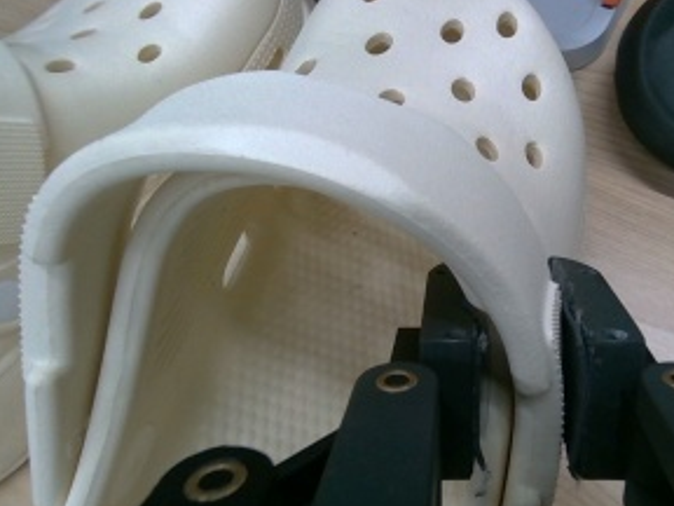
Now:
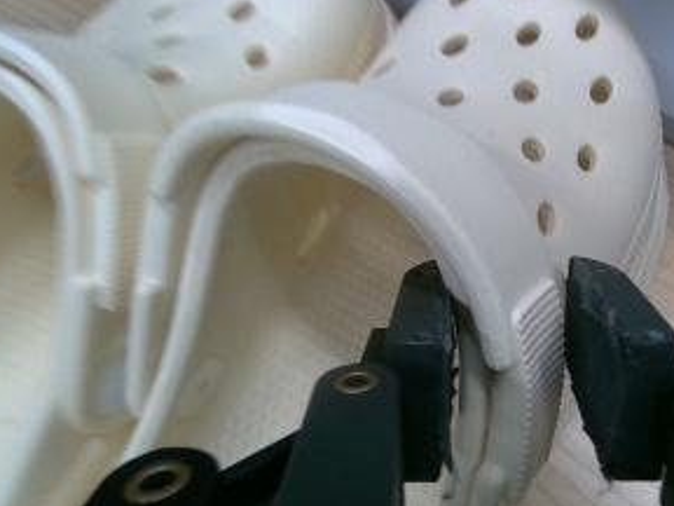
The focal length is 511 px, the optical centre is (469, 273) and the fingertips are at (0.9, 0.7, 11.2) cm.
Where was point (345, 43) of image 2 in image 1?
[245, 37]
